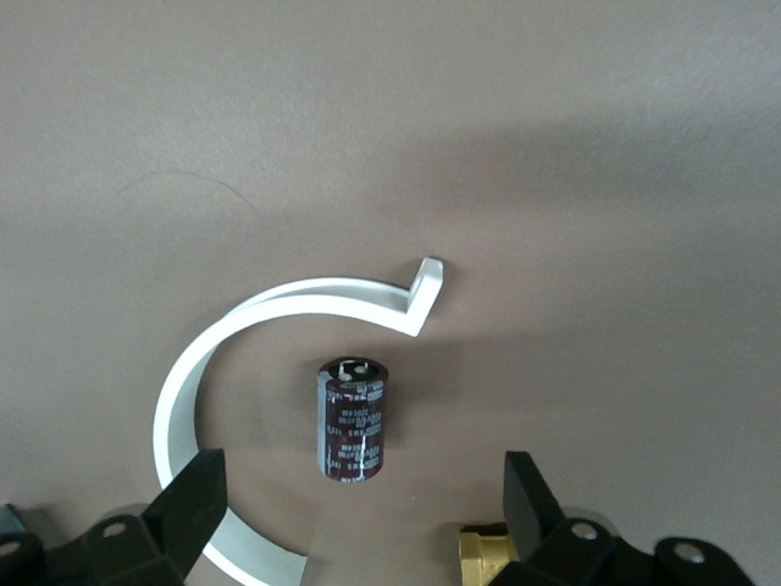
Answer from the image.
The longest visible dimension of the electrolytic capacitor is 2.1 inches.
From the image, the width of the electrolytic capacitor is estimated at 1.1 inches.
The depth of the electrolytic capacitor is 7.6 inches.
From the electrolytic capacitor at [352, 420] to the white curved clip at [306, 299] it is 2.1 inches.
